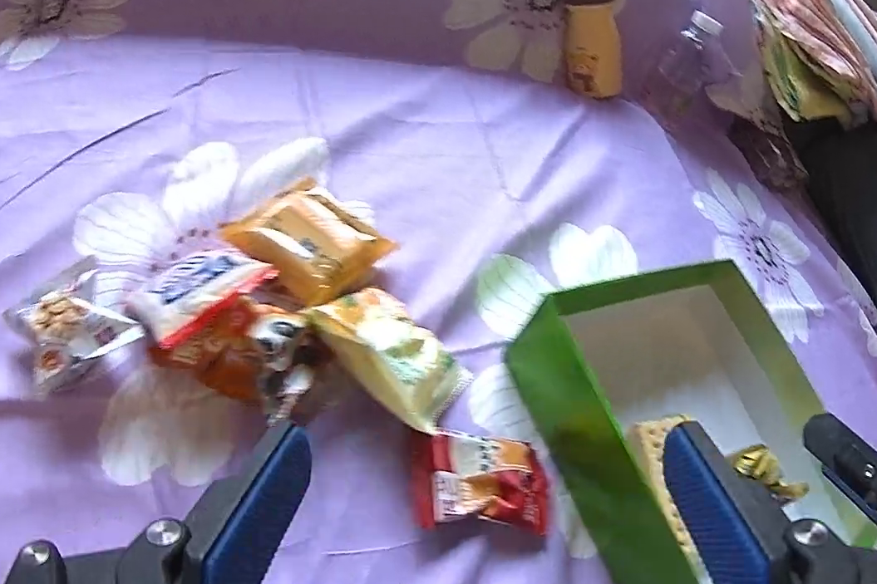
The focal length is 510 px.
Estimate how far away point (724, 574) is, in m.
0.077
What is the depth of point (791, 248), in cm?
60.2
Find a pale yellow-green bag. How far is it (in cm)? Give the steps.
Location: (391, 360)
Opposite edges: (337, 299), (447, 410)
Size in the image = sqrt((447 - 337)^2 + (410 - 299)^2) = 156 px
Real size ≈ 8.9 cm
Distance from the camera = focal length * real size / size in the image = 510 * 8.9 / 156 = 29.1 cm
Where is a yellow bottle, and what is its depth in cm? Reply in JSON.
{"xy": [592, 40], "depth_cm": 54.5}
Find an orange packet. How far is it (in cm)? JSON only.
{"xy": [308, 242], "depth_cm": 29.5}
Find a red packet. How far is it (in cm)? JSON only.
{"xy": [480, 481], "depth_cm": 26.4}
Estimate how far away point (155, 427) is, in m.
0.224
